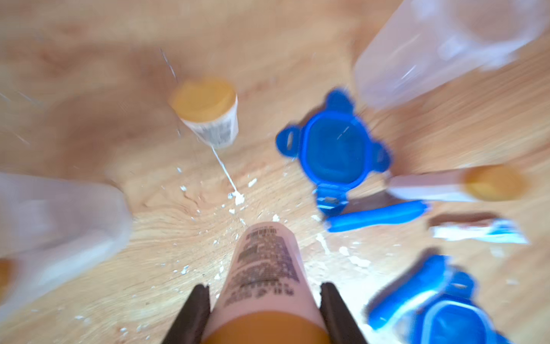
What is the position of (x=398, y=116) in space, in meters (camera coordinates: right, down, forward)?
(0.146, -0.063, 0.305)

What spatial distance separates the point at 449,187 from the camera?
205 millimetres

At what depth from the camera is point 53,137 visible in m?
0.25

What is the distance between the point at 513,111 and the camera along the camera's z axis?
1.069 ft

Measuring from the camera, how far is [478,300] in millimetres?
300

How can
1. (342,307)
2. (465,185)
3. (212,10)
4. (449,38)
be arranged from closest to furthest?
(342,307) → (449,38) → (465,185) → (212,10)

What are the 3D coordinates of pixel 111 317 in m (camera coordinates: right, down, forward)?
(-0.156, 0.128, 0.250)

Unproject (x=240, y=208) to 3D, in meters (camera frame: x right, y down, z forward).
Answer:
(-0.036, 0.034, 0.273)

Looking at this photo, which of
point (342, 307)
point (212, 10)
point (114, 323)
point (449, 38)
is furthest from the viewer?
point (212, 10)

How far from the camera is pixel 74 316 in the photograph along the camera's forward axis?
24.6 centimetres

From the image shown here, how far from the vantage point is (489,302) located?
30.1 cm

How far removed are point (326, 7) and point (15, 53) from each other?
13.66 inches

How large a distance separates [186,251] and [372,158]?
22.0 centimetres

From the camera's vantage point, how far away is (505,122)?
32.3 centimetres

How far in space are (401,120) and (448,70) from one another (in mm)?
115

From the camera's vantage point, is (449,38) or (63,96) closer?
(449,38)

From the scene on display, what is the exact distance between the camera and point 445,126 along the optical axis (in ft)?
1.02

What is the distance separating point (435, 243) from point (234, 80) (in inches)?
11.13

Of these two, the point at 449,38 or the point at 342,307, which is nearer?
the point at 342,307

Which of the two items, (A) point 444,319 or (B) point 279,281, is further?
(A) point 444,319

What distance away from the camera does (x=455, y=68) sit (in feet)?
0.62

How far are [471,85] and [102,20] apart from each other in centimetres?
44.3

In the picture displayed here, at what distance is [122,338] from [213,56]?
0.28m
